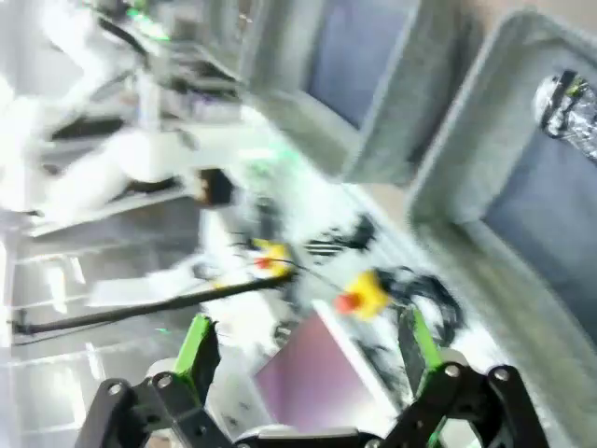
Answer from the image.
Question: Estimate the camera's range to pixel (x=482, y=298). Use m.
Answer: 0.243 meters

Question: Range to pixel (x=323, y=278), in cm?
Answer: 80.4 centimeters

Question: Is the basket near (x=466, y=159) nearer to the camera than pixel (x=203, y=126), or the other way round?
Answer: The basket near (x=466, y=159)

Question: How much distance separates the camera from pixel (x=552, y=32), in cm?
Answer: 16.1 centimeters

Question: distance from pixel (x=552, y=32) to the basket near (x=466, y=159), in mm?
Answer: 147 millimeters

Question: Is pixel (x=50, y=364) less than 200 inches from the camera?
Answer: Yes

